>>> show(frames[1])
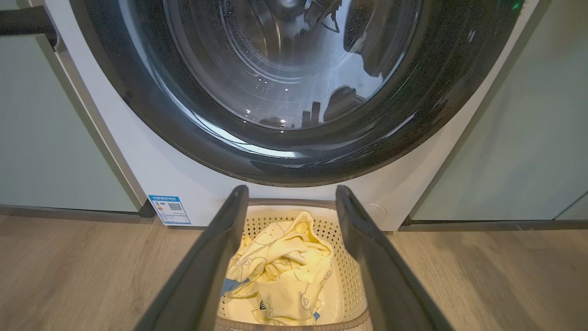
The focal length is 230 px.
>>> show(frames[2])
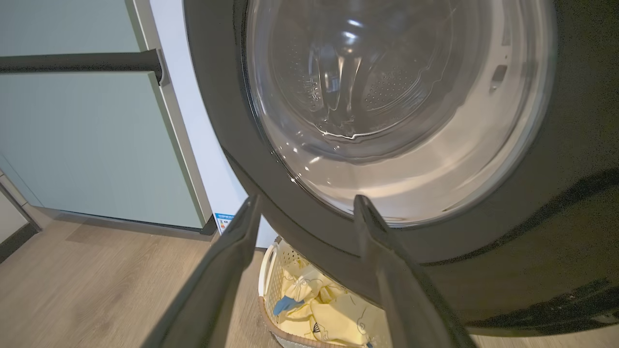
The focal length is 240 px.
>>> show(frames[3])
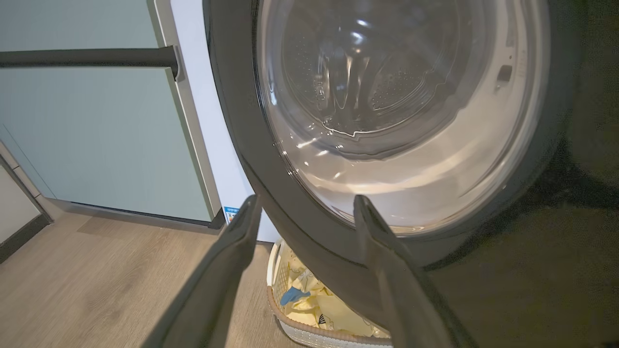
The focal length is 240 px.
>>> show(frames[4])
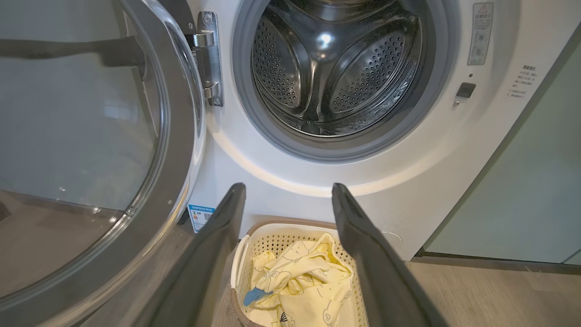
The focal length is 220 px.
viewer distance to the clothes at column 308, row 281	432 mm.
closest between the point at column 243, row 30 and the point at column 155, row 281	The point at column 243, row 30.
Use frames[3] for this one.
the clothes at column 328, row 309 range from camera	426 mm.
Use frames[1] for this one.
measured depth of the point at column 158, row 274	503 mm.
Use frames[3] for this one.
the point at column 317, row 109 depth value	398 mm.
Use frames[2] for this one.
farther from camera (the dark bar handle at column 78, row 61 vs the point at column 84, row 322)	The point at column 84, row 322.
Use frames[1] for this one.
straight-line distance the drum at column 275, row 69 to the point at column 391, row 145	195 mm.
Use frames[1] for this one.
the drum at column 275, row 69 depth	309 mm.
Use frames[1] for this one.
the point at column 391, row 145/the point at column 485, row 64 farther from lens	The point at column 391, row 145.
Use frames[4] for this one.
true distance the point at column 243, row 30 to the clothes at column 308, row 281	450 mm.
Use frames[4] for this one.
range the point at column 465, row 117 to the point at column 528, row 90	84 mm.
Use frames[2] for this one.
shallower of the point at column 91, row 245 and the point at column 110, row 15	The point at column 110, row 15.
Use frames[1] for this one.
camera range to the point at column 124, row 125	352 mm.
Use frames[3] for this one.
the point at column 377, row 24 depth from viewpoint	315 mm.
